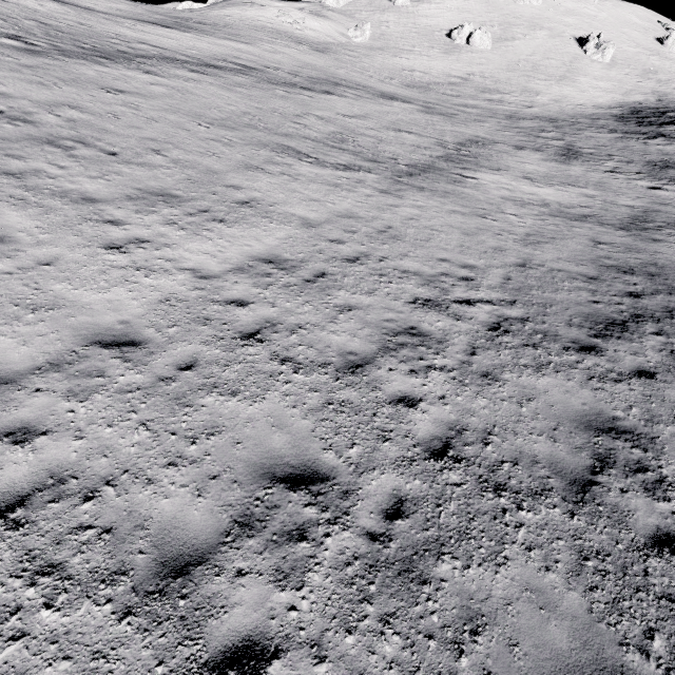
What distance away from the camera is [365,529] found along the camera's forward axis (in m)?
4.46

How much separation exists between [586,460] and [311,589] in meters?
4.93

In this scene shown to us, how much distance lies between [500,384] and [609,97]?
71.8 m

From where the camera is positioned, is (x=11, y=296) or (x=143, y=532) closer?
(x=143, y=532)

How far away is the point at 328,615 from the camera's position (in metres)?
3.75

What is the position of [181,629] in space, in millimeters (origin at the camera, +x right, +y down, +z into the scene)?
(-1603, 3006, 3479)

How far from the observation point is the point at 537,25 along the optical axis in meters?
66.8

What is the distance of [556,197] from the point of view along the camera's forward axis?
1705 centimetres

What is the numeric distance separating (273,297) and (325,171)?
8.73 metres

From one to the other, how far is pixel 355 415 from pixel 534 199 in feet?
52.8

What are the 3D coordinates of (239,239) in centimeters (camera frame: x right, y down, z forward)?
(-266, -266, 922)

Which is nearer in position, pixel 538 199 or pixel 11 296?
pixel 11 296

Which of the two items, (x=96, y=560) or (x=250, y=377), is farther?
(x=250, y=377)

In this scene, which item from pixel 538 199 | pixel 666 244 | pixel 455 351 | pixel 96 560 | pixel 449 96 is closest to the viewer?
pixel 96 560

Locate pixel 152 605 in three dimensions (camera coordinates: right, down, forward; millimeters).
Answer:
(-1960, 2843, 3574)

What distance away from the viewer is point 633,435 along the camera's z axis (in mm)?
6227

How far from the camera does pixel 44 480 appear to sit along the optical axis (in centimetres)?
428

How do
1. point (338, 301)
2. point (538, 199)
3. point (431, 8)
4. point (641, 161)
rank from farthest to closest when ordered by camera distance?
point (431, 8), point (641, 161), point (538, 199), point (338, 301)

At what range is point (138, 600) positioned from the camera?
11.8 ft

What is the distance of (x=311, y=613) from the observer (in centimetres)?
374

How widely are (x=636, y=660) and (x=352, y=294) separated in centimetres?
717

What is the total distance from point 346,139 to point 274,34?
4122 centimetres

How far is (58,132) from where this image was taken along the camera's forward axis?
36.2 feet
